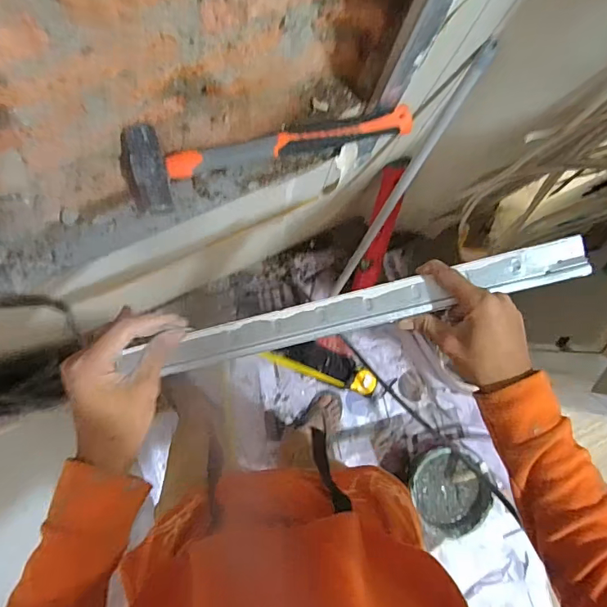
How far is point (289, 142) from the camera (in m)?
0.575
